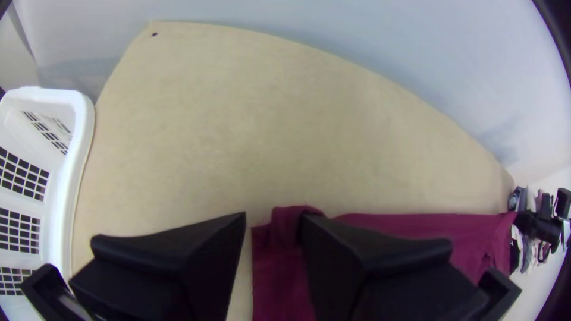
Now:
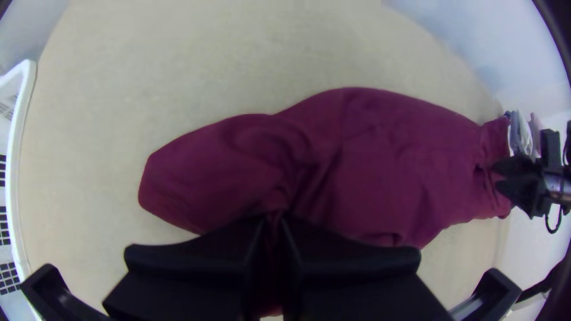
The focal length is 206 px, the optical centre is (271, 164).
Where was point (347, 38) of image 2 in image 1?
[418, 166]
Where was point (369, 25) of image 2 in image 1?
[432, 145]
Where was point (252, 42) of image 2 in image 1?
[360, 176]
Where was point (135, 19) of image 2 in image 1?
[246, 111]
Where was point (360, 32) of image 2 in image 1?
[426, 155]
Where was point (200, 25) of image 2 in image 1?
[319, 147]
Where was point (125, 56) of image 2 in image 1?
[242, 164]
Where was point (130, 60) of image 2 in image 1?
[249, 172]
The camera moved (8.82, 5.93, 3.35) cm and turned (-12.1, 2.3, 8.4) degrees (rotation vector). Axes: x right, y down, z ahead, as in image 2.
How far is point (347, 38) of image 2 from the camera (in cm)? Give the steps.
In image 1: (418, 166)
Lens distortion: too large to triangulate
Depth by eye ≈ 16.6 cm
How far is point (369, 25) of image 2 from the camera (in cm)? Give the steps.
In image 1: (432, 145)
Lens distortion: too large to triangulate
Depth by eye ≈ 17.9 cm
